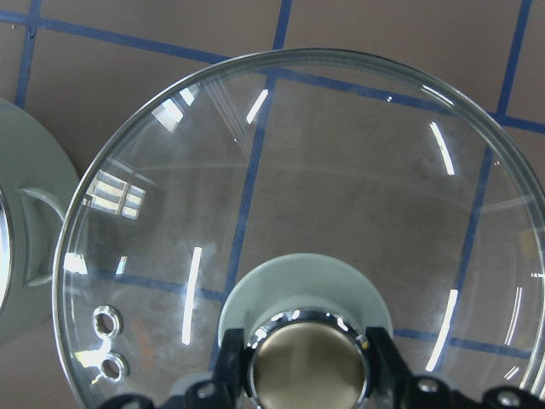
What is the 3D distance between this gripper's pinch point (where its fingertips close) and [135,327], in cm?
10.4

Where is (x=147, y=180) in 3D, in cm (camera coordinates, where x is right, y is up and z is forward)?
(-6.8, 1.1, 20.7)

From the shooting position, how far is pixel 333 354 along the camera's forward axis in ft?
0.434

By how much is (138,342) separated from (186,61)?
28.0 centimetres

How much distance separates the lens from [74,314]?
0.636 feet

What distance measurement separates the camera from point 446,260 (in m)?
0.406

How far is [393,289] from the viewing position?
406 mm

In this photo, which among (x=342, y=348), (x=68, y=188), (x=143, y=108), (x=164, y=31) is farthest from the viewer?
(x=164, y=31)

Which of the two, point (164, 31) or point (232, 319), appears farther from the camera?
point (164, 31)

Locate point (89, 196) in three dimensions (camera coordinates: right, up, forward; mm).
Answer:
(-91, 3, 191)

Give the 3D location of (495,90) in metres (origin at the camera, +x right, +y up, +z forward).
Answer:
(0.220, 0.113, 0.397)

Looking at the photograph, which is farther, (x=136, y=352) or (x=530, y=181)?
(x=136, y=352)

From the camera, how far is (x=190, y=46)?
1.278ft

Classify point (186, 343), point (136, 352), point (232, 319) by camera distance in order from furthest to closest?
point (186, 343)
point (136, 352)
point (232, 319)

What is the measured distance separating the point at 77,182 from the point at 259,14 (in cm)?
23.6

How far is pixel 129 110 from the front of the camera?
395mm

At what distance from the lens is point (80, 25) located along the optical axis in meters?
0.386

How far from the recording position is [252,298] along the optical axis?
155 mm

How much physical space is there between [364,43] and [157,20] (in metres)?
0.207

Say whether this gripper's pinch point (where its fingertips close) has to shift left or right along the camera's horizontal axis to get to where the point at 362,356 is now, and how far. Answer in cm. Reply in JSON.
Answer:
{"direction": "right", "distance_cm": 1.8}

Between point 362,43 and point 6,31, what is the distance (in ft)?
1.158

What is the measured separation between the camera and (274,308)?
14.7 cm

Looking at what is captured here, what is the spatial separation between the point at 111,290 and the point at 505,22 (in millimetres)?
429

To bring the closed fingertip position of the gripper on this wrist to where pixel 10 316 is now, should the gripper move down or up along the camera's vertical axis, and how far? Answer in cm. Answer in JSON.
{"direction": "down", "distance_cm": 2.5}

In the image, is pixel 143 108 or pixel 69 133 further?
pixel 69 133

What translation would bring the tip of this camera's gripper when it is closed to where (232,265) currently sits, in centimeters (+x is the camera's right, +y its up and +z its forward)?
(-5.0, 0.5, 18.0)

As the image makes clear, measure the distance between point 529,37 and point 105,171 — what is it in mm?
420
